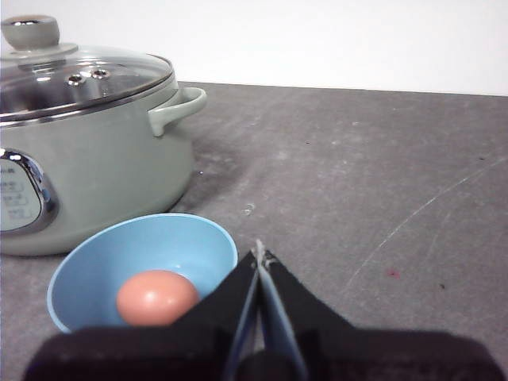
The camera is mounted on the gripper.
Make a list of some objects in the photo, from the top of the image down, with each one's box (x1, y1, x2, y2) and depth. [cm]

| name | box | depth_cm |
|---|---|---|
| blue bowl | [47, 214, 237, 333] | 24.7 |
| brown egg | [116, 270, 198, 325] | 23.8 |

